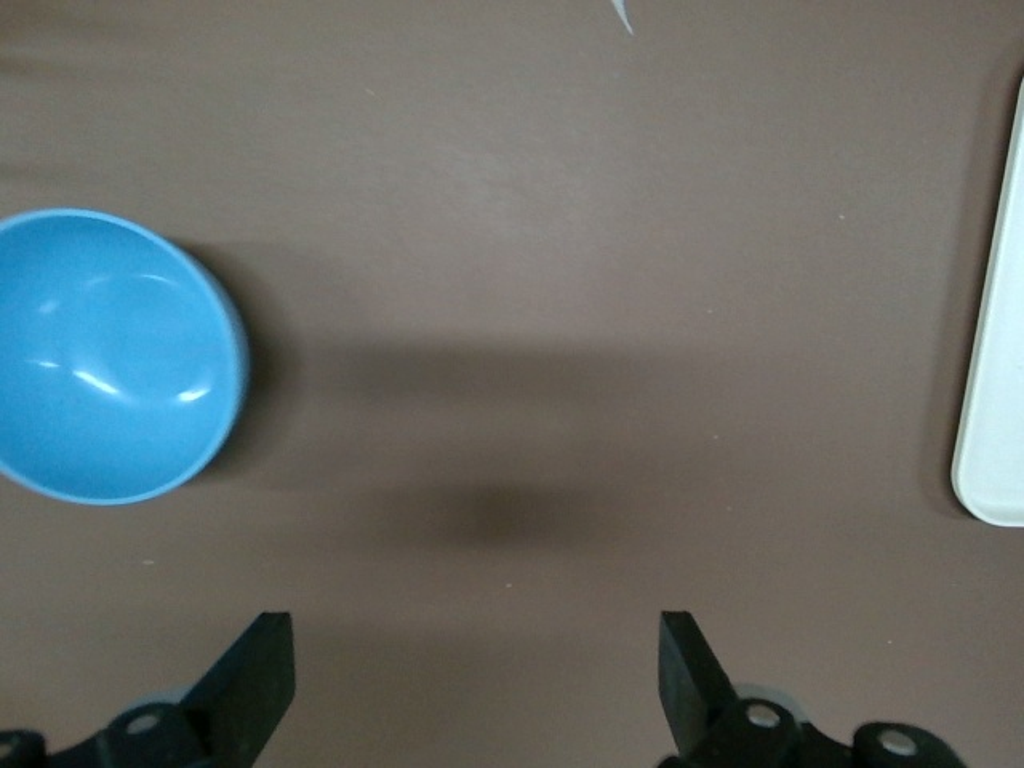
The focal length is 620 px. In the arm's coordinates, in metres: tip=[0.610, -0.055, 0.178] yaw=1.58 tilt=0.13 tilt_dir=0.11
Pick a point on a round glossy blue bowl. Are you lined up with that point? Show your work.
Round glossy blue bowl: pixel (125, 359)
Going straight down, the gripper lands at: (493, 432)
Gap right in the picture: about -0.188 m
Gap up in the picture: about 0.048 m
Picture right, in the arm's axes = (cos(yaw), sin(yaw)) = (cos(1.58), sin(1.58)) = (-0.009, 1.000)
Picture up, in the arm's axes = (-sin(yaw), cos(yaw)) = (-1.000, -0.009)
Move = gap right * picture right + gap up * picture up = -0.188 * (-0.009, 1.000) + 0.048 * (-1.000, -0.009) = (-0.046, -0.188) m
New position = tip + move = (0.610, -0.055) + (-0.046, -0.188) = (0.564, -0.243) m
Length of the move = sqrt((-0.046)^2 + (-0.188)^2) = 0.194 m
Lined up (within 0.02 m)? 0.194 >= 0.02, so no
